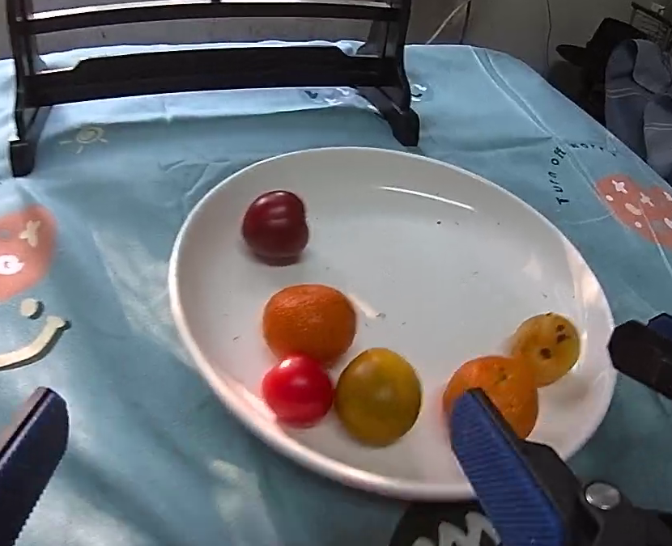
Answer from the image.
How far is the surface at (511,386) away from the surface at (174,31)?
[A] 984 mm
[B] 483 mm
[A] 984 mm

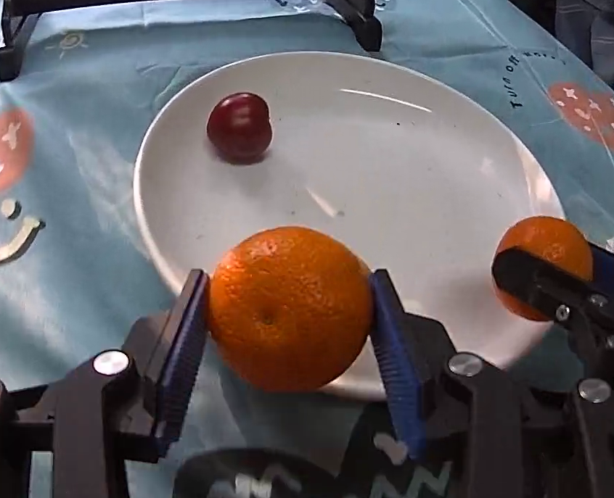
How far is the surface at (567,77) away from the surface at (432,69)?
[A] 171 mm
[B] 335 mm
[A] 171 mm

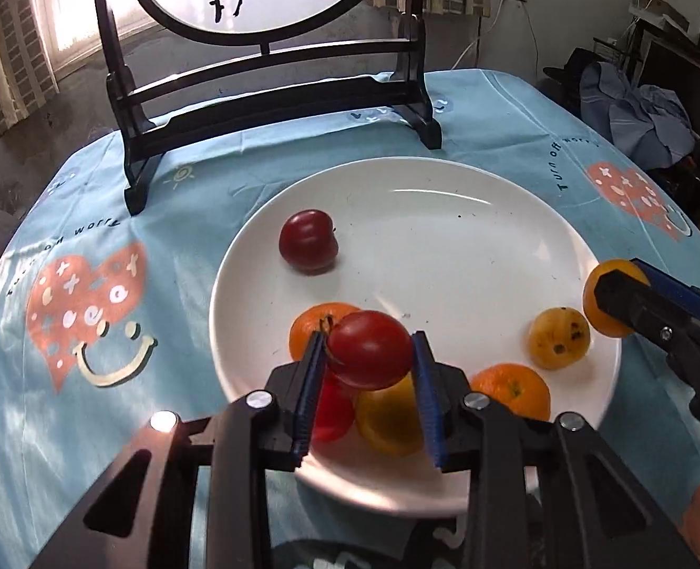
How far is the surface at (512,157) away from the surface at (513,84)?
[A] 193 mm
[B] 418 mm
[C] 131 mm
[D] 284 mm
[D] 284 mm

